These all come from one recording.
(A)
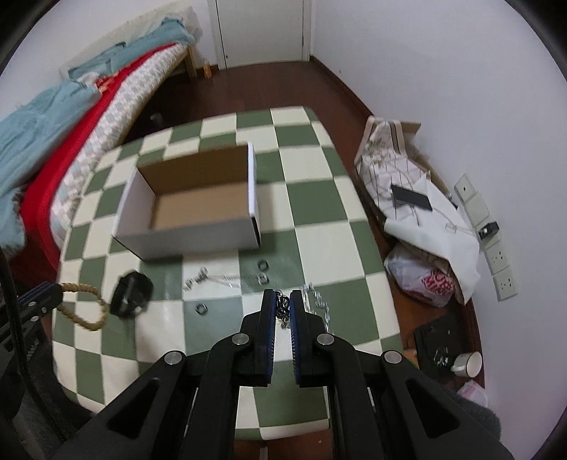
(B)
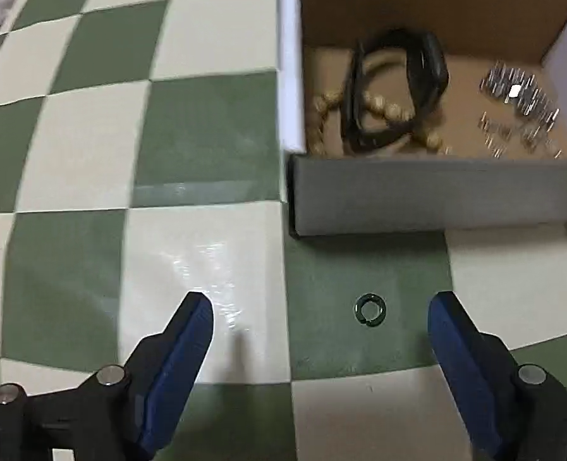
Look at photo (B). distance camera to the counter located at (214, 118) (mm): 193
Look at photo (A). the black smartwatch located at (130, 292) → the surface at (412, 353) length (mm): 749
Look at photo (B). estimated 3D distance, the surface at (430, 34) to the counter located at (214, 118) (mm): 120
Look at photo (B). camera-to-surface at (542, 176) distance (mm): 115
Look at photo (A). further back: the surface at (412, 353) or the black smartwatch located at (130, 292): surface at (412, 353)
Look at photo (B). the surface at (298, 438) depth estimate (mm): 144
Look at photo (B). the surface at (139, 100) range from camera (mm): 199
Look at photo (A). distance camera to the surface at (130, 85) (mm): 616
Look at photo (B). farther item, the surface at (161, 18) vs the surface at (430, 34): surface at (161, 18)
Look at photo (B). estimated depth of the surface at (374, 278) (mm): 165
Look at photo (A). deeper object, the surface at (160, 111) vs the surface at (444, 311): surface at (160, 111)
